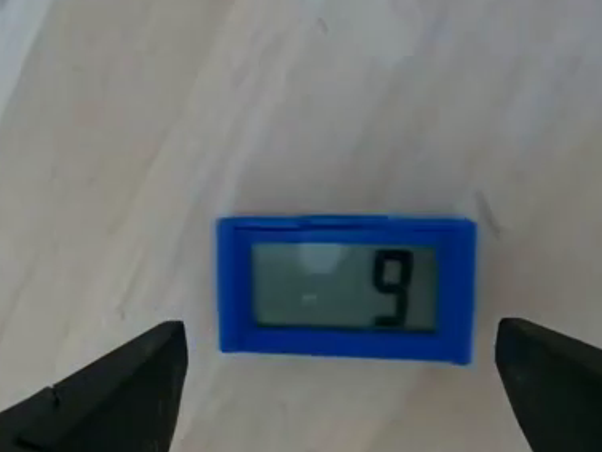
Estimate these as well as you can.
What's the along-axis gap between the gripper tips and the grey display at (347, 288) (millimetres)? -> 32 millimetres.
